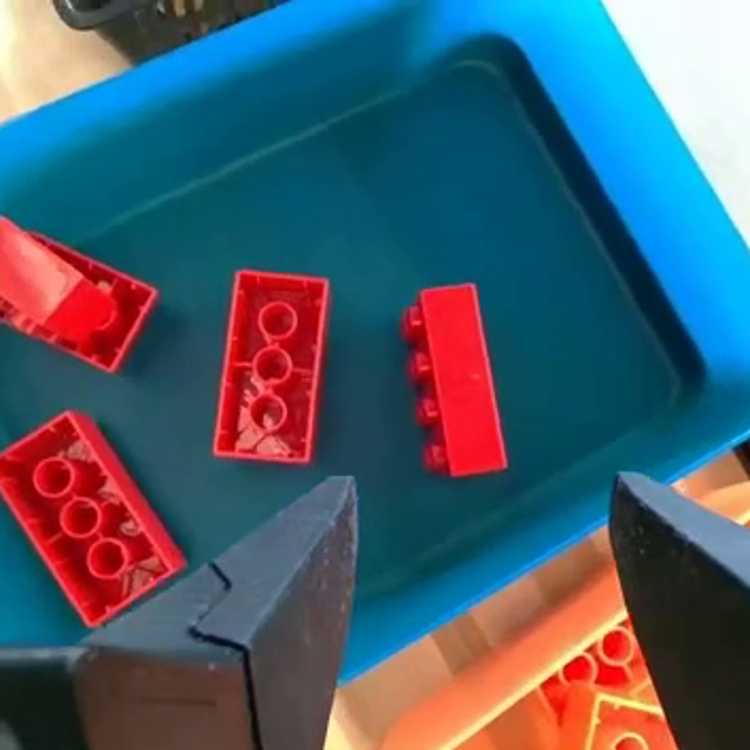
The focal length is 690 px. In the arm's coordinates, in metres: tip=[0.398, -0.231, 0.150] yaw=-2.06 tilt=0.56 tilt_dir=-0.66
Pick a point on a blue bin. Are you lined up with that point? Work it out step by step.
Blue bin: pixel (710, 319)
Going straight down, the gripper lands at: (409, 512)
Gap right in the image ≈ 0.110 m
Gap up in the image ≈ 0.071 m
Image right, in the arm's axes = (cos(yaw), sin(yaw)) = (cos(-2.06), sin(-2.06)) = (-0.470, -0.883)
Image up, in the arm's axes = (-sin(yaw), cos(yaw)) = (0.883, -0.470)
Move = gap right × image right + gap up × image up = 0.110 × (-0.470, -0.883) + 0.071 × (0.883, -0.470) = (0.011, -0.131) m
Target = tip + move = (0.398, -0.231) + (0.011, -0.131) = (0.409, -0.362) m
Length of the move = √(0.011² + (-0.131)²) = 0.131 m
Lined up (within 0.02 m)? 0.131 ≥ 0.02, so no
